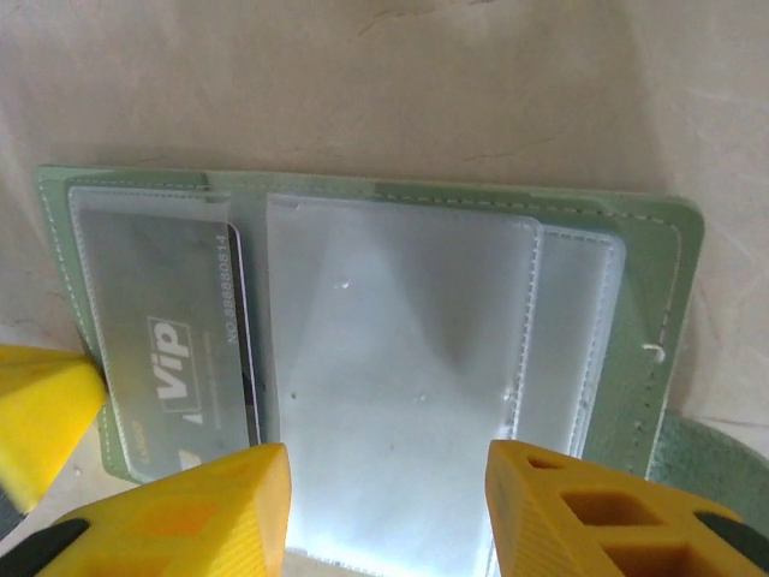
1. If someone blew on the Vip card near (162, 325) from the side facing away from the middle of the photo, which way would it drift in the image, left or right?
Right.
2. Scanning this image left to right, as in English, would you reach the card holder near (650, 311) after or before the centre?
After.
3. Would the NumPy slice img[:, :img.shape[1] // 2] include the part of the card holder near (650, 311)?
No.
